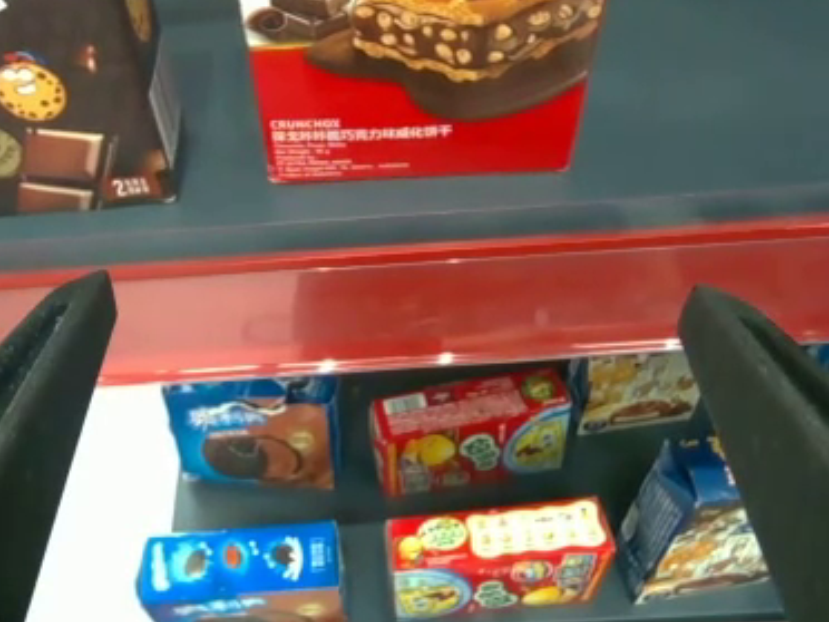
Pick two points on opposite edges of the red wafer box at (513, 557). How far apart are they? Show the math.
Actual size ≈ 13.5 cm
Edge pixels: (392, 571), (614, 546)
Apparent size = √((614 − 392)² + (571 − 546)²) = 223 px
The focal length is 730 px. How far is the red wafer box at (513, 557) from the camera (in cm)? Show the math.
Distance = focal length × actual size / apparent size = 730 × 13.5 / 223 = 44.2 cm
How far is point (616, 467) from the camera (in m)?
0.550
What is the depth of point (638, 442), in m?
0.562
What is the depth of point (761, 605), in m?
0.488
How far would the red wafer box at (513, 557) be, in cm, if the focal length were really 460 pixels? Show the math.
Distance = focal length × actual size / apparent size = 460 × 13.5 / 223 = 27.8 cm
